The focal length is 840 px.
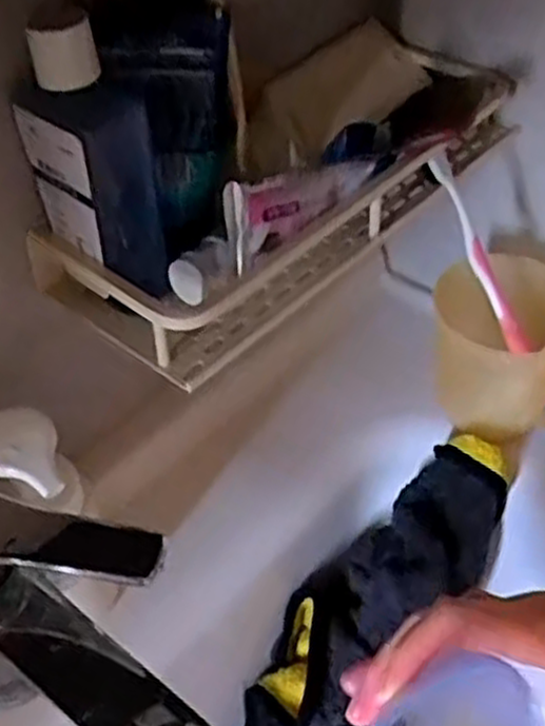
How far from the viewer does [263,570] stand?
0.583 metres

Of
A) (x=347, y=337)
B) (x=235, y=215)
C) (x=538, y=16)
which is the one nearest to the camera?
(x=235, y=215)

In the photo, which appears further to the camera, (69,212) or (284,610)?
(284,610)

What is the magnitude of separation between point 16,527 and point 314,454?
27.0 cm

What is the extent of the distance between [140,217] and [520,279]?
278 millimetres

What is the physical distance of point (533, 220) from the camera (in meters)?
0.562

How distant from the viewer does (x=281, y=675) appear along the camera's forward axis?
0.563 m

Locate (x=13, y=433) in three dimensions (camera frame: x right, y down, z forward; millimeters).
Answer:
(-118, 32, 385)

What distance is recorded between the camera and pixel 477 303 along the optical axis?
572mm

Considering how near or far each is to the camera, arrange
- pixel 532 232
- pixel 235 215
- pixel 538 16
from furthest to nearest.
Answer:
1. pixel 532 232
2. pixel 538 16
3. pixel 235 215

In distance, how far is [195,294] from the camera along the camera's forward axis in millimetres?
420

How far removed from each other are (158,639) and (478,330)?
30.2cm

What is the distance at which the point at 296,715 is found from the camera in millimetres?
544

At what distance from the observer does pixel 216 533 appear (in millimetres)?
583

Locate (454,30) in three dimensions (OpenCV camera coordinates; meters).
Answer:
(0.117, -0.214, 0.526)

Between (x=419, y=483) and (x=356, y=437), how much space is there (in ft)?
0.208

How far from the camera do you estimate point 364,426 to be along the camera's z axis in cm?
61.0

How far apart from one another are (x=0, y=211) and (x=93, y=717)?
31.0 centimetres

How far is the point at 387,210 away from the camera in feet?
1.609

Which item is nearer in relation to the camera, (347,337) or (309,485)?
(309,485)

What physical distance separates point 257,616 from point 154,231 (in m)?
0.294

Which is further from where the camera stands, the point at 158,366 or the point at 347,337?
the point at 347,337

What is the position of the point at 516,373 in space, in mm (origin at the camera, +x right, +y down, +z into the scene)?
(147, 6, 505)
